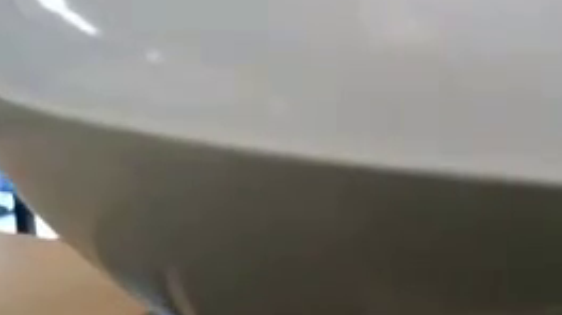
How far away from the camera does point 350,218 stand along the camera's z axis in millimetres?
51

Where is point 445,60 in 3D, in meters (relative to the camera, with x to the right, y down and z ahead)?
(0.013, -0.007, 0.053)

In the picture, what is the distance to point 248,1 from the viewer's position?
0.199ft

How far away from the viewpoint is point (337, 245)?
0.171 feet

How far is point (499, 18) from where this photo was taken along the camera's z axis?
0.055 m

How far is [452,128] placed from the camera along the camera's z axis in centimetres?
5.0

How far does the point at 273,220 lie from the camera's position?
53mm

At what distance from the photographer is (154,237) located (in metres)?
0.058

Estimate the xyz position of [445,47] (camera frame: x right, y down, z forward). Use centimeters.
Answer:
(1.3, -0.8, 5.4)

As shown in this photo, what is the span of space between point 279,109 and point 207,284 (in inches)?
0.65

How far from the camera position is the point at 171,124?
5.4cm

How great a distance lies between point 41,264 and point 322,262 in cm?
97.6

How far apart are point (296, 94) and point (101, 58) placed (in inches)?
0.69

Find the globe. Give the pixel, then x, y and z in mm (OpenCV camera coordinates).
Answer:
(509, 137), at (16, -1, 48)
